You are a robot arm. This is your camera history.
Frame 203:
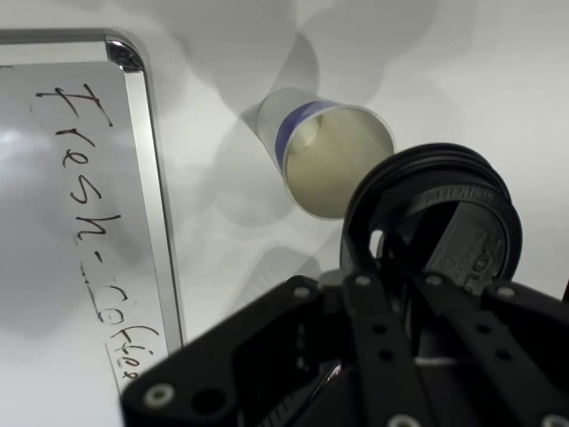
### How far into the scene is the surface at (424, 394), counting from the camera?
approximately 7.6 cm

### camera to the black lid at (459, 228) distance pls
approximately 16.3 cm

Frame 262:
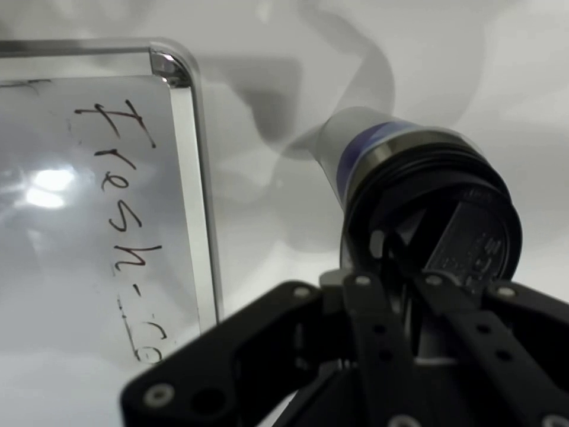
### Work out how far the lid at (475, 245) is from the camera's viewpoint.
approximately 16.2 cm

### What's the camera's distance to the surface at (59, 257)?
approximately 27.3 cm

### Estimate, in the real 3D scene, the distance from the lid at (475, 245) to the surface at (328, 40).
approximately 14.9 cm

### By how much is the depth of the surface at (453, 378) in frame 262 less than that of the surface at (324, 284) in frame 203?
4.6 cm

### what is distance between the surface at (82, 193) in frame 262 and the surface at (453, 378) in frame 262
approximately 23.2 cm

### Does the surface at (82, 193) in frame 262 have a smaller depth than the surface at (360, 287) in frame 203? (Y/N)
N

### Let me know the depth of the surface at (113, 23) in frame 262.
approximately 22.5 cm

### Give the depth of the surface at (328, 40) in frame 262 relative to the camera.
approximately 24.9 cm

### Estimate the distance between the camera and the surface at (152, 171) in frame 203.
approximately 30.9 cm

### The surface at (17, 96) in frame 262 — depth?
approximately 22.8 cm

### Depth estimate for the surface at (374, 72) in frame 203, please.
approximately 33.6 cm

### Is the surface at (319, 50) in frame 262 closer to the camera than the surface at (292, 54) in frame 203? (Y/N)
Y

